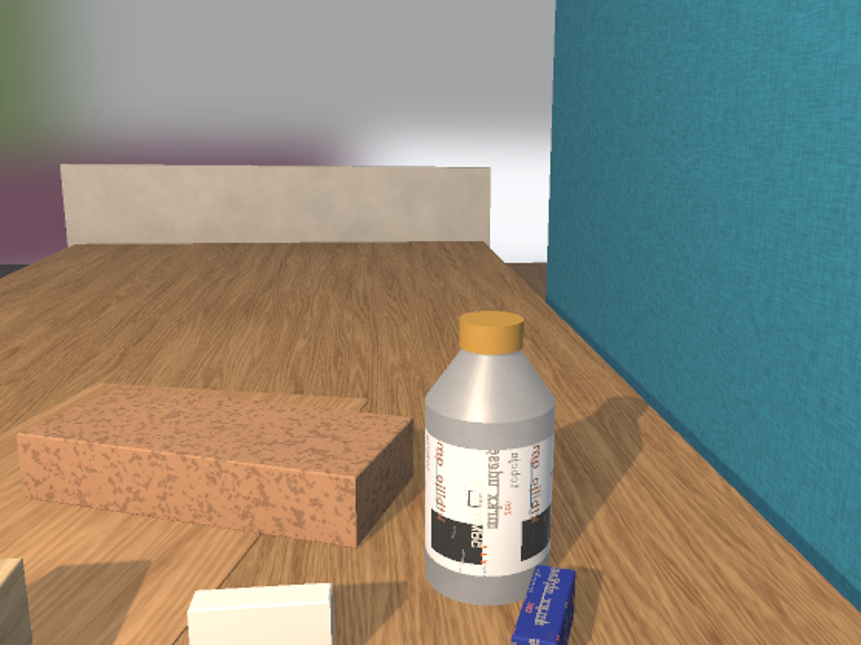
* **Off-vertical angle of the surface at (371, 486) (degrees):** 0
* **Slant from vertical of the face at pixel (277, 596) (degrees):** 89
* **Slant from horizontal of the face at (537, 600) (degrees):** 0
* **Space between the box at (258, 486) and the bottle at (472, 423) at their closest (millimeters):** 38
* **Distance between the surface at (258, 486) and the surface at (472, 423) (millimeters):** 140
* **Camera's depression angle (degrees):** 14
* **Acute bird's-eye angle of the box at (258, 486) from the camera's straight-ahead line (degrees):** 72
